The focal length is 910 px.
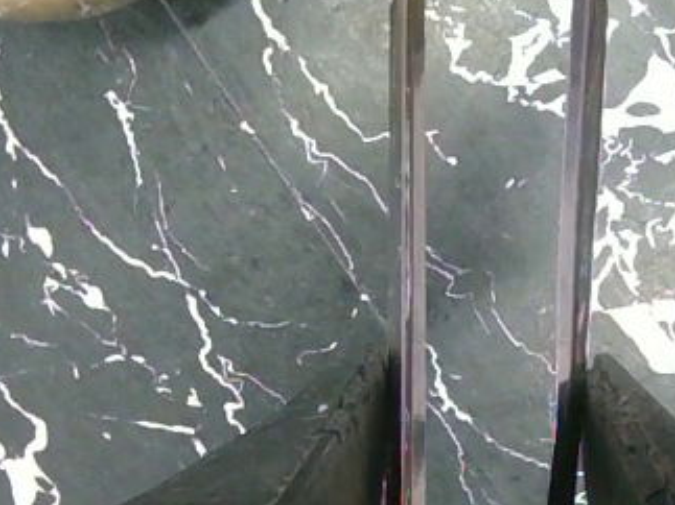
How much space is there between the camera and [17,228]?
0.922ft

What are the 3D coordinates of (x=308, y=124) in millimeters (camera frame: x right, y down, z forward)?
(-7, -36, 262)

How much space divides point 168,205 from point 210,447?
74 millimetres

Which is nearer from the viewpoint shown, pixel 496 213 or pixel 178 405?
pixel 496 213

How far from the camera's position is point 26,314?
0.286m

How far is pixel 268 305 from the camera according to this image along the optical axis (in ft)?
0.897

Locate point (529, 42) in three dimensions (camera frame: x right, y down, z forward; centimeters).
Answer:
(5.4, -5.9, 24.8)

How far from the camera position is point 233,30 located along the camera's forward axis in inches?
10.26

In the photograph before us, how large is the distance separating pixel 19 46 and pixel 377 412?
19.0cm

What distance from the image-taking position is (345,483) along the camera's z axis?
10.4 cm

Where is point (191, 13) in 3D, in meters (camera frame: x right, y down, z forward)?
(-0.039, -0.066, 0.262)

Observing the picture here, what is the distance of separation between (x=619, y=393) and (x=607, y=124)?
0.486ft

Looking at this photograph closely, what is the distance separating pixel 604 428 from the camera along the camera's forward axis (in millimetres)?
106

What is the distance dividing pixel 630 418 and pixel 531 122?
0.158 m

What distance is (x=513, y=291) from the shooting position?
261mm

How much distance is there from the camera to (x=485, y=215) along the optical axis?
0.258 meters

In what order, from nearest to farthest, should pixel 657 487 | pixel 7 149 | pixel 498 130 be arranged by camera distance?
1. pixel 657 487
2. pixel 498 130
3. pixel 7 149

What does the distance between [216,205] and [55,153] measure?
48 millimetres

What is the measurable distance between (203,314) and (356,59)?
0.087m

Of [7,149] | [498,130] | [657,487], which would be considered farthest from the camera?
[7,149]

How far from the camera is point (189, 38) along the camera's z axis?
0.263m

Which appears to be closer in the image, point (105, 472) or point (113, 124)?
point (113, 124)

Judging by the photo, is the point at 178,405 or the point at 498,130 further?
the point at 178,405
